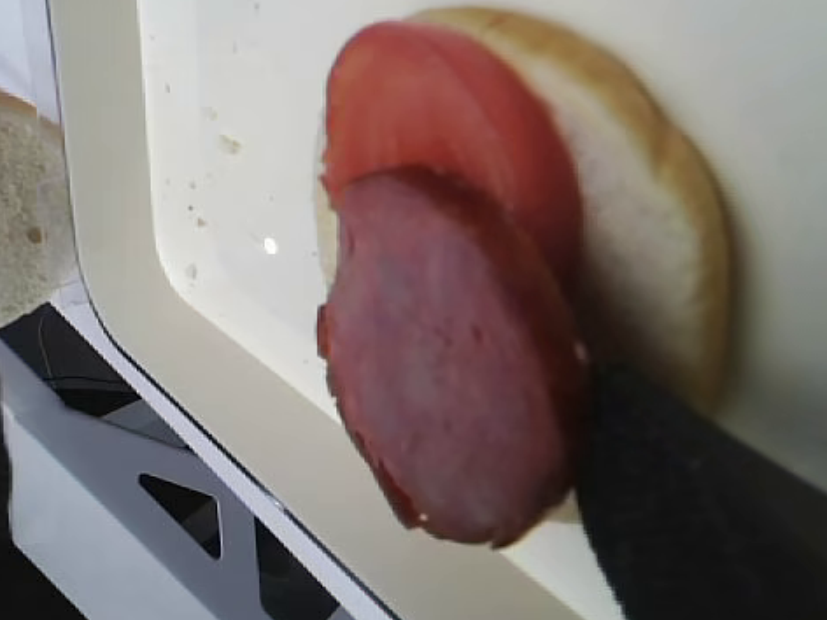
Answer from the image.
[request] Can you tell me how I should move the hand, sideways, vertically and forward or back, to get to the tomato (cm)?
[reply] right 2.2 centimeters, then up 3.5 centimeters, then forward 3.2 centimeters
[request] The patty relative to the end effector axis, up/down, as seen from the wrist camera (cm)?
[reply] up 0.6 centimeters
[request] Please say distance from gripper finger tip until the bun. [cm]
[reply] 5.9 centimeters
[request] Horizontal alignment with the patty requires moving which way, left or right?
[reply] right
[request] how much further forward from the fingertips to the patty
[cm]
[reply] 0.9 centimeters
